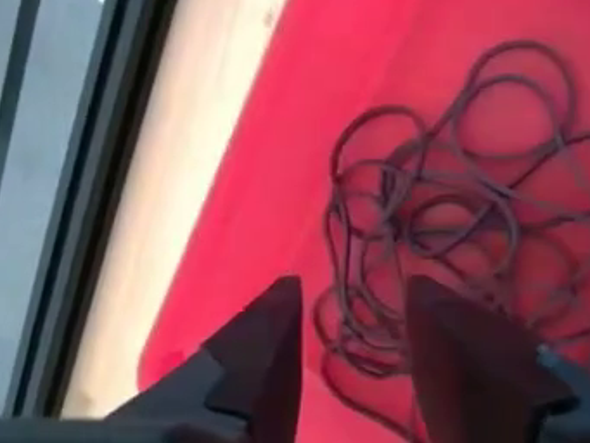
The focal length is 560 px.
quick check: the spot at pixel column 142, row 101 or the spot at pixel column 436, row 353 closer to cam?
the spot at pixel column 436, row 353
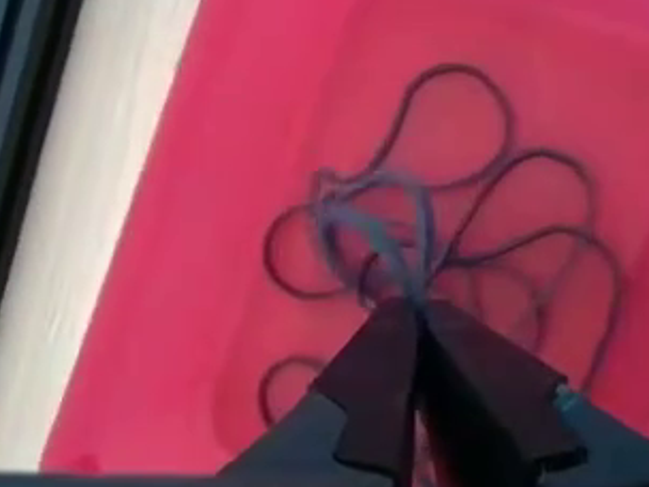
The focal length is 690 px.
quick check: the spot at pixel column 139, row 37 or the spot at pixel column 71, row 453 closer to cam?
the spot at pixel column 71, row 453
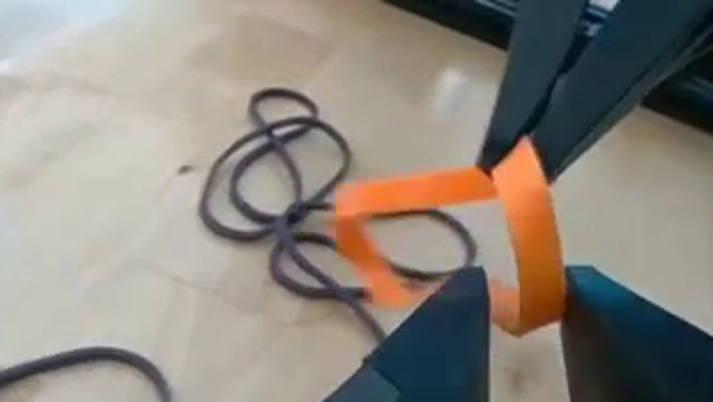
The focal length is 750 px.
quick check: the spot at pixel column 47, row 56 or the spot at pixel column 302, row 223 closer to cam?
the spot at pixel column 302, row 223
